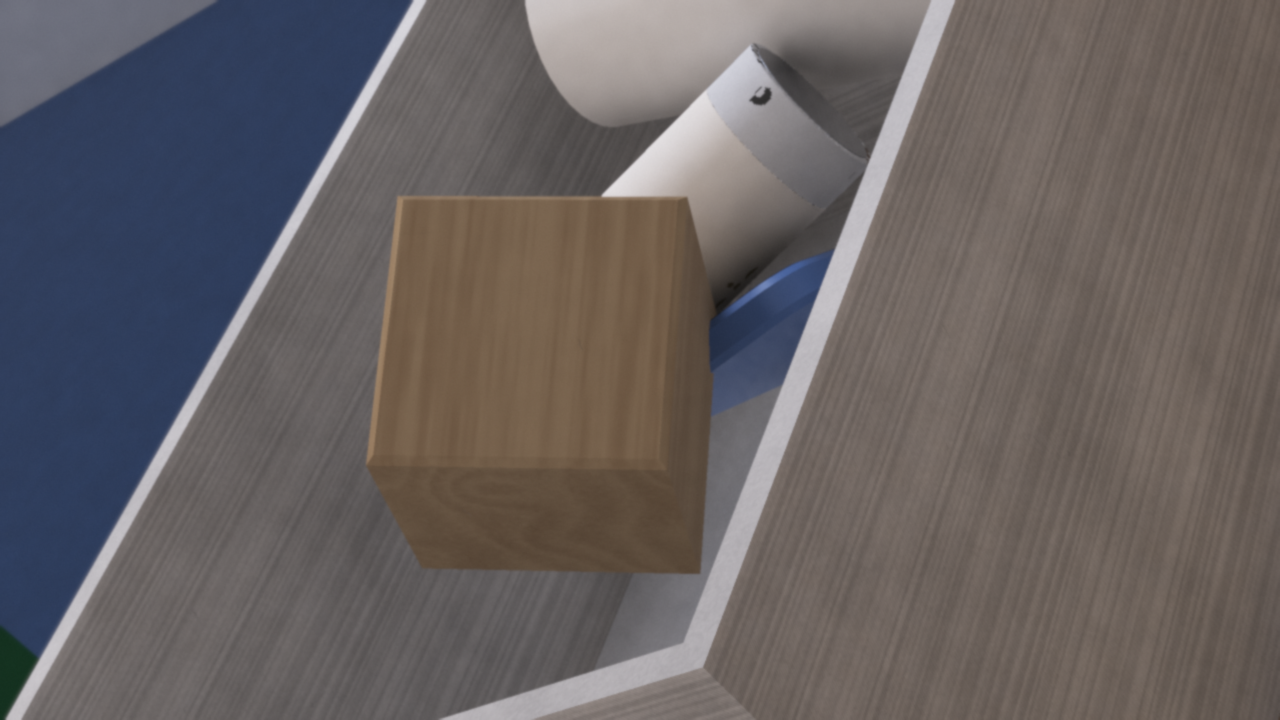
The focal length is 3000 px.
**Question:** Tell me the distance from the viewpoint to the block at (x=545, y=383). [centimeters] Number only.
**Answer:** 52.0

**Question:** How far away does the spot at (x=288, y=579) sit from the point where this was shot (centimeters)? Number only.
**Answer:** 62.4

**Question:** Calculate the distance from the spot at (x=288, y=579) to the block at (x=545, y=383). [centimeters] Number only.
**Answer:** 12.5

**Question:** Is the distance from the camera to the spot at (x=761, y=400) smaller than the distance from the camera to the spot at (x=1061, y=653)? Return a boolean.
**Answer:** False

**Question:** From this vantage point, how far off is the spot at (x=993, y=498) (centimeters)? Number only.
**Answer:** 47.5

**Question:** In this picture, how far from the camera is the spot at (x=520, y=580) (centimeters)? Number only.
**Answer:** 67.4

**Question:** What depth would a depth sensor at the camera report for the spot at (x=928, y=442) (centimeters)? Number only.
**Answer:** 46.7

